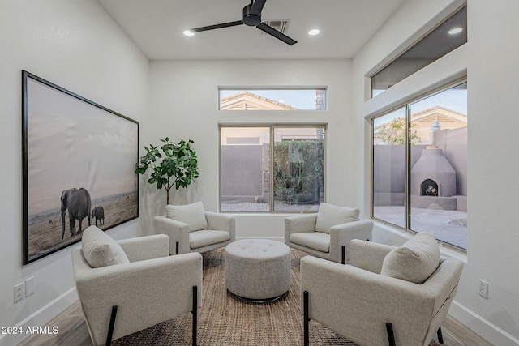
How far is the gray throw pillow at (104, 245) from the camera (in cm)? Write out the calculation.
Edge pixels: (82, 252), (125, 252)
Real size: about 30.5 cm
Size in the image = 125 - 82 = 43 px
Focal length: about 250 px
Distance = focal length * real size / size in the image = 250 * 30.5 / 43 = 177.3 cm
